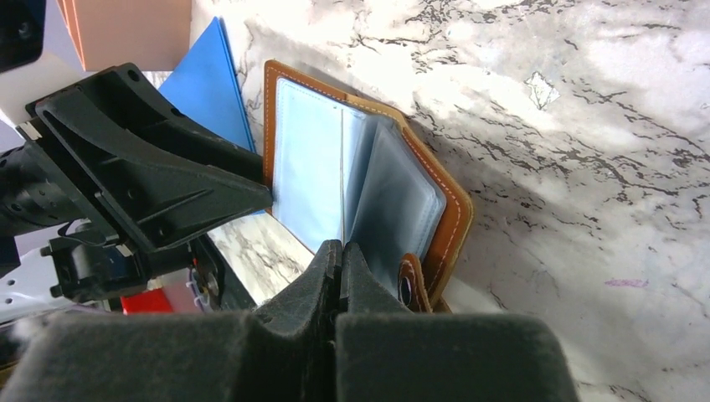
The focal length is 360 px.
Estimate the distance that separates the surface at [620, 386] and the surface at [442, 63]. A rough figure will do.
approx. 13 cm

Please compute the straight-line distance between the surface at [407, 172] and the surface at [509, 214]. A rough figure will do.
approx. 4 cm

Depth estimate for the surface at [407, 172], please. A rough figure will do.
approx. 14 cm

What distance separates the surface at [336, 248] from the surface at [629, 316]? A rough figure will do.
approx. 10 cm

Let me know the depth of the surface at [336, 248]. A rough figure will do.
approx. 13 cm

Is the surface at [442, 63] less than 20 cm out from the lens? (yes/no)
yes

